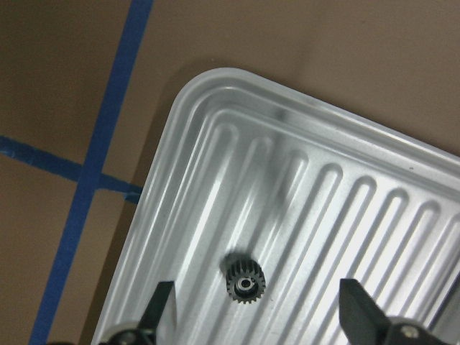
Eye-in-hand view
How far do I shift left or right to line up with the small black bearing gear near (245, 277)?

For the fingers to line up with the small black bearing gear near (245, 277), the hand should shift 0.5 cm to the left.

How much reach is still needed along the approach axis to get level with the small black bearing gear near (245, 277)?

Looking down the gripper's axis, the fingertips are behind the small black bearing gear near (245, 277) by 1.9 cm.

